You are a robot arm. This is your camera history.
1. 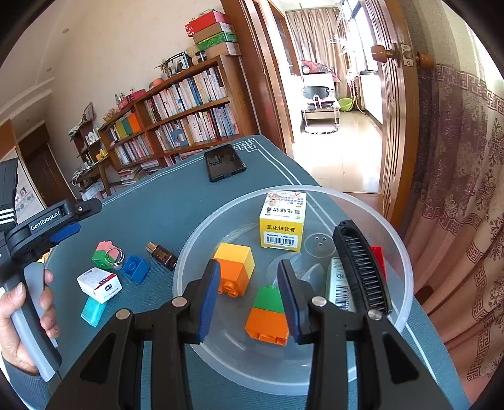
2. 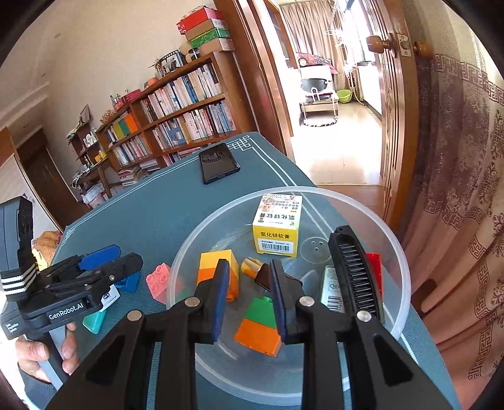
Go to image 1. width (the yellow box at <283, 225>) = 0.04m.
